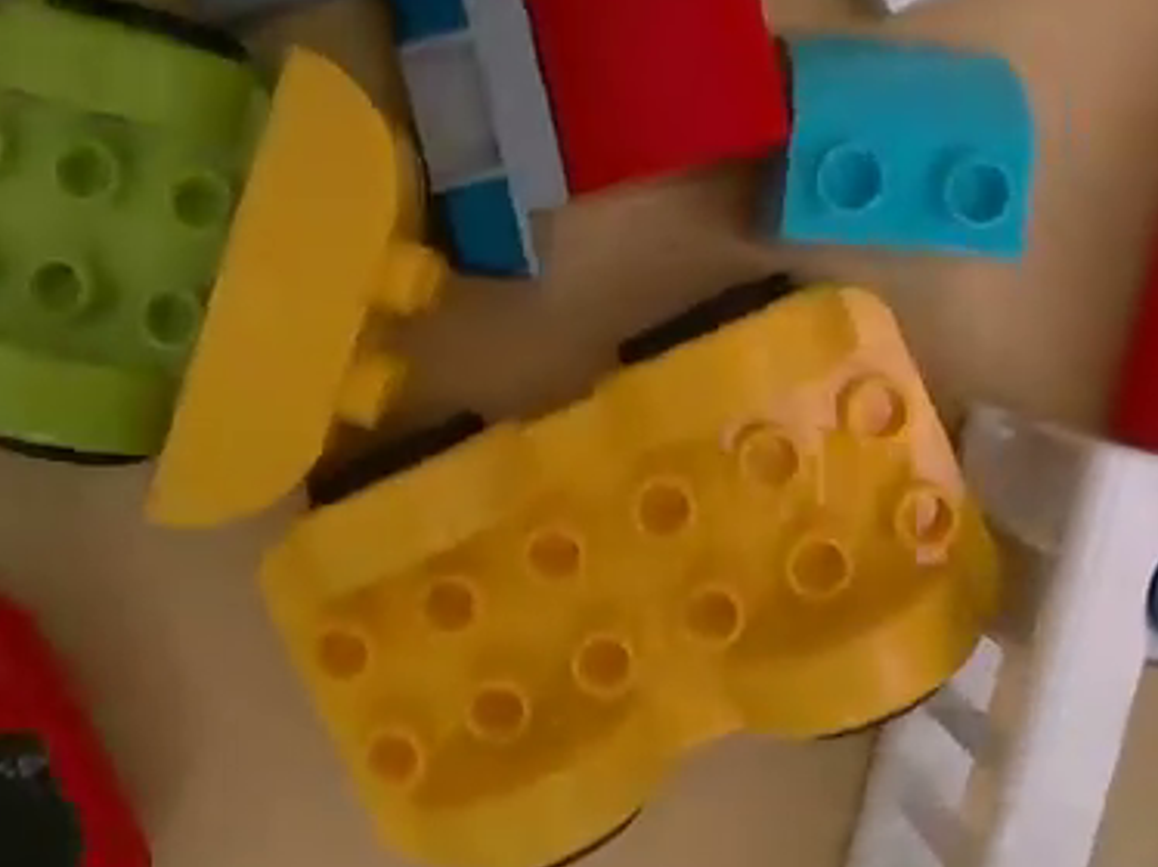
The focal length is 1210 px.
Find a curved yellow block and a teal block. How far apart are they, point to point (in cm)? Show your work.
Curved yellow block: pixel (326, 261), depth ~ 15.5 cm
Teal block: pixel (911, 137), depth ~ 15.9 cm
Gap across the image ~ 7.8 cm
Depth gap = 15.9 - 15.5 = 0.4 cm
Total distance = sqrt(gap across the image**2 + depth gap**2) = sqrt(7.8**2 + 0.4**2) = 7.8 cm
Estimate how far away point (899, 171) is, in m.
0.16
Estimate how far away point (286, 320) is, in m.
0.15
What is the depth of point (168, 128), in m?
0.16
